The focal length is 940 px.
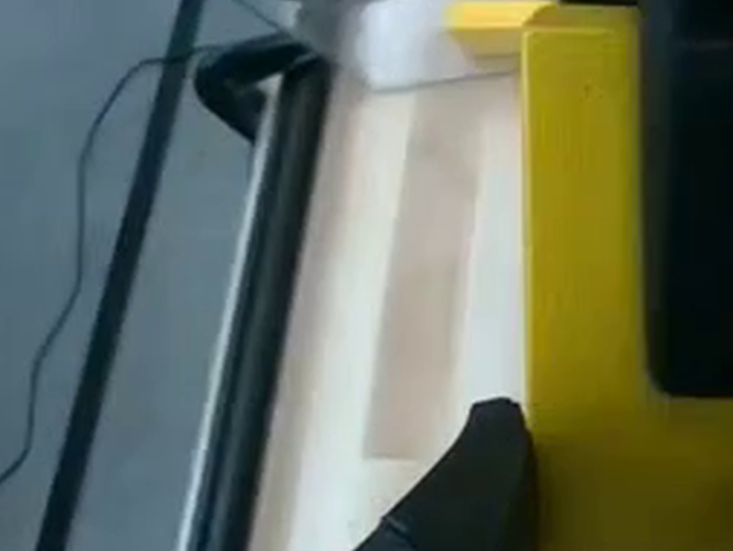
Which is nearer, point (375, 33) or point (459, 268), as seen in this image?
point (459, 268)

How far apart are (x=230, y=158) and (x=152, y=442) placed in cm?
53.9

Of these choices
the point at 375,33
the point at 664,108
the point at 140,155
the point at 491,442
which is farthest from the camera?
the point at 140,155

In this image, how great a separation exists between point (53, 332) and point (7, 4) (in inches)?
37.56

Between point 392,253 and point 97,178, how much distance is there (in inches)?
66.59

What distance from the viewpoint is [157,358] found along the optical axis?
5.844ft

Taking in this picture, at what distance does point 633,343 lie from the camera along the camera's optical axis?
3.45 inches

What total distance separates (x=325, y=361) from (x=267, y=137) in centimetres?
13.0

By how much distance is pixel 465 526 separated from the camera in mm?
75

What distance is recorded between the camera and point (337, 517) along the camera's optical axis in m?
0.428

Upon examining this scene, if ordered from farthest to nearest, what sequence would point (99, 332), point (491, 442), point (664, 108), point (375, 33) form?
point (99, 332)
point (375, 33)
point (491, 442)
point (664, 108)

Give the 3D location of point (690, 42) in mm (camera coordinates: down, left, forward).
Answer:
(-16, -22, 62)

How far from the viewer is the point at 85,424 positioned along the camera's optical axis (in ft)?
5.973

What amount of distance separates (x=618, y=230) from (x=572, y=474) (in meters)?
0.027

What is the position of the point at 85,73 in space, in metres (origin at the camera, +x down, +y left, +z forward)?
(-0.437, 0.591, 2.205)

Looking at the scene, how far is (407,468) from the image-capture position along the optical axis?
417 mm

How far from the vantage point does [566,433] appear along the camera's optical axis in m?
0.093

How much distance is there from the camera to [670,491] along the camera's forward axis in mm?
92

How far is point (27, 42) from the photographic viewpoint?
2369 mm

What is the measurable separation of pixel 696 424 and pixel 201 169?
1.851 meters

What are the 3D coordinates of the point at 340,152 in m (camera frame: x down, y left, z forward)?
(-0.064, 0.011, 0.502)

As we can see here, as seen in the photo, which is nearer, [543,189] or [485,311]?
[543,189]
